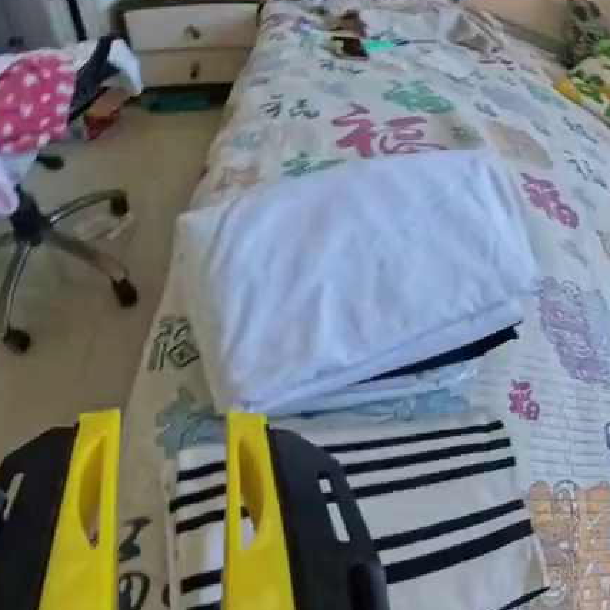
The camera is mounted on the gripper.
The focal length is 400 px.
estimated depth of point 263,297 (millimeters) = 330
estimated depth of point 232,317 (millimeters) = 320
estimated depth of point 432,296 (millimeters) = 353
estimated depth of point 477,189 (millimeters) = 435
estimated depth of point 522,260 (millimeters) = 398
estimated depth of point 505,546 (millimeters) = 279
